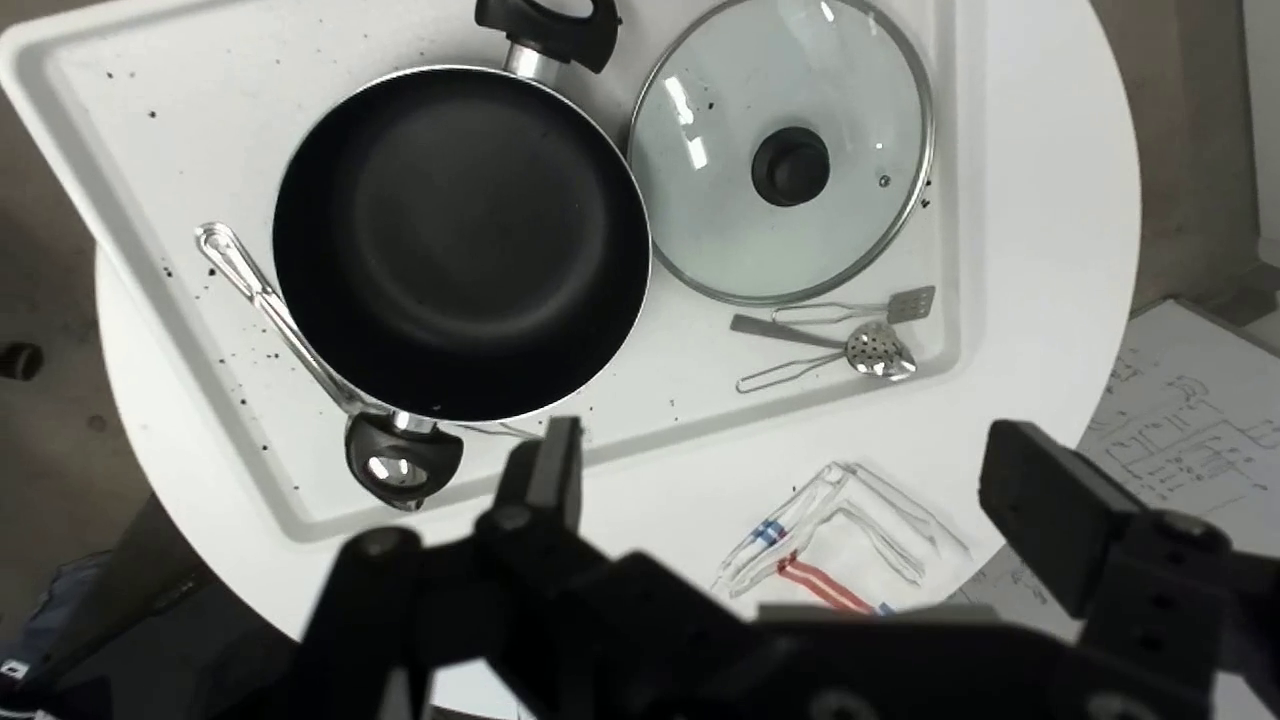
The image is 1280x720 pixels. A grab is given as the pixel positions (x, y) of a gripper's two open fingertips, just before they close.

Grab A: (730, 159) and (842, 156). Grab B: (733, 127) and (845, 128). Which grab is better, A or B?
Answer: A

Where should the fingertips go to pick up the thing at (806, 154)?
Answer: [[755, 208], [819, 119]]

